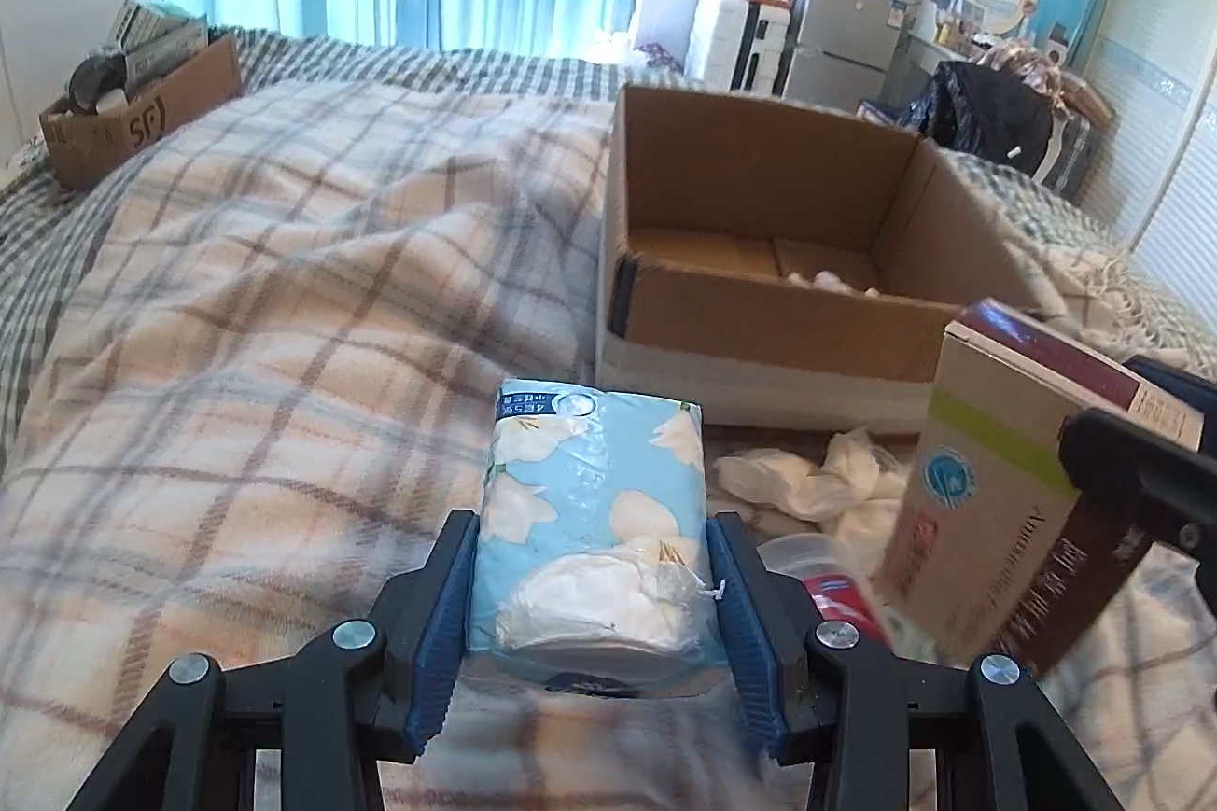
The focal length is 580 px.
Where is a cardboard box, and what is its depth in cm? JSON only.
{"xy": [1000, 556], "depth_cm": 11.9}
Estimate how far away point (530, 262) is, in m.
0.306
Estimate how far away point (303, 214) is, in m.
0.312
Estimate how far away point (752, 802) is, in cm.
13.2
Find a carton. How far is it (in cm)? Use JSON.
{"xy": [731, 194], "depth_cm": 37.6}
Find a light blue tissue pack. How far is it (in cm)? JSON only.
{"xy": [591, 472], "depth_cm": 11.8}
